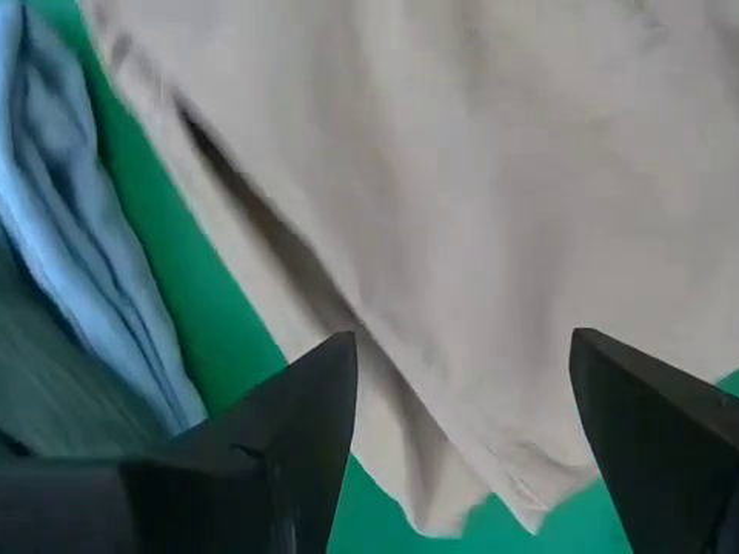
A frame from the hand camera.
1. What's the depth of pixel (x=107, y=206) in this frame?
20.7cm
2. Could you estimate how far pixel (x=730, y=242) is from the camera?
19.3cm
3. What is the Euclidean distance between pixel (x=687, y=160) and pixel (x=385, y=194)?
12.1cm
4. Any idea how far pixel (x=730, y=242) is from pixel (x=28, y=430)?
28.4cm
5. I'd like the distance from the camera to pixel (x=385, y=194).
20.6cm
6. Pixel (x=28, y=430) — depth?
19.4cm
